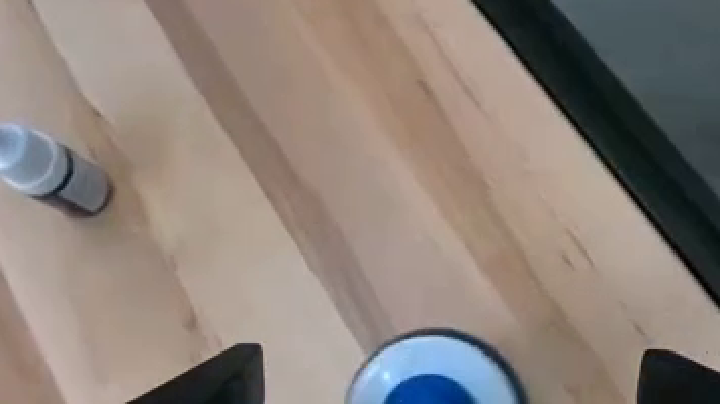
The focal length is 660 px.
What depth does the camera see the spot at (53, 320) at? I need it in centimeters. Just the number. 21.7
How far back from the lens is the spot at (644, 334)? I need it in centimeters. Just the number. 18.5
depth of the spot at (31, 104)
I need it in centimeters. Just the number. 24.5
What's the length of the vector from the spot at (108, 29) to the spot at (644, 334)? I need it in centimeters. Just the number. 21.2
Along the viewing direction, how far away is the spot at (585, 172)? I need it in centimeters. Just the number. 20.3
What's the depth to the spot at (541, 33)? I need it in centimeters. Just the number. 22.2
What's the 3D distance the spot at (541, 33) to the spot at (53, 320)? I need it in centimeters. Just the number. 18.6
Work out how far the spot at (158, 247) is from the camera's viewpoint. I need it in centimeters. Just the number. 21.9
